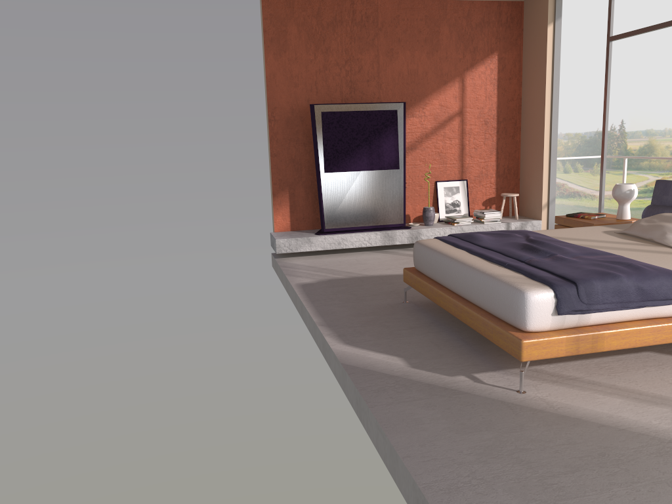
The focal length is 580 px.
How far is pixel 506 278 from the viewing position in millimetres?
3495

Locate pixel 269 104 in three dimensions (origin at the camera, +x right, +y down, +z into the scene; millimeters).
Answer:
(-831, -1846, 7258)

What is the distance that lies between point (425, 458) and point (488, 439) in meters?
0.35

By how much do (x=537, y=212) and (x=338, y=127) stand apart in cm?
295

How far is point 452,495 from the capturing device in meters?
2.33

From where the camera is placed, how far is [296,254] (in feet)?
24.3

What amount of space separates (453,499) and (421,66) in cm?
632

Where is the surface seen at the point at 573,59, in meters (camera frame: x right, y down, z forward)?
(9.13, -7.40, 22.35)

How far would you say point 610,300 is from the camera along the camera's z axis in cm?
329

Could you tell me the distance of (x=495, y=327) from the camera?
3.45 meters

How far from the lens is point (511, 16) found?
7.74 meters

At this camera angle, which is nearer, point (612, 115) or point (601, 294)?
point (601, 294)

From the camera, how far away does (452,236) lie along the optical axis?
4.94 m

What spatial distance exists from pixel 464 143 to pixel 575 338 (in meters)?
5.08

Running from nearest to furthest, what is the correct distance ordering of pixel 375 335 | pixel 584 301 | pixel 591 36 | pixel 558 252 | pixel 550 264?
pixel 584 301
pixel 550 264
pixel 558 252
pixel 375 335
pixel 591 36

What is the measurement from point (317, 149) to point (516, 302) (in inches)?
168

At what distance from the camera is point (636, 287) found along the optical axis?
130 inches

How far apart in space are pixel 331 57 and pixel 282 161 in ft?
4.72

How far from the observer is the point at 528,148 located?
7906 mm

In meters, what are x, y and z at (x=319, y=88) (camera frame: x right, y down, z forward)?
(-0.21, -2.07, 7.36)

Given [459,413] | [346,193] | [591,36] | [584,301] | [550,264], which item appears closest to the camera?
[459,413]

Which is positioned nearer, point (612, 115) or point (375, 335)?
point (375, 335)

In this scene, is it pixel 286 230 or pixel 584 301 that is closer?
pixel 584 301
